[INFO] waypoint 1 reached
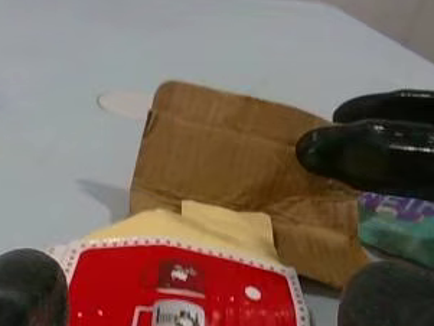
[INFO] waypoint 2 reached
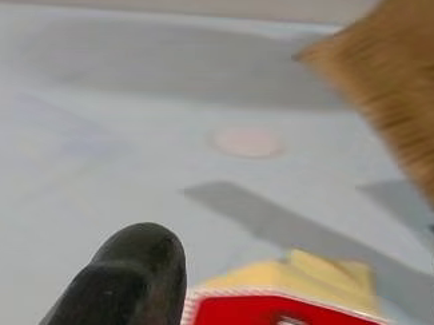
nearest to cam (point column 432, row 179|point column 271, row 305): point column 271, row 305
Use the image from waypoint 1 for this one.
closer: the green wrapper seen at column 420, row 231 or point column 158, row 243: point column 158, row 243
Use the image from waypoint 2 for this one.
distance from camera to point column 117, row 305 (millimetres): 70
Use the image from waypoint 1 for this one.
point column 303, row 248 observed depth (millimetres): 254
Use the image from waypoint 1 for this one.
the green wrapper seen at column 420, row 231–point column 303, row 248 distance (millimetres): 72
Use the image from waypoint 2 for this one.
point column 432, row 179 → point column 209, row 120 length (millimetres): 205
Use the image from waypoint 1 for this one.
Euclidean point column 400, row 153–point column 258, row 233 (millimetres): 64
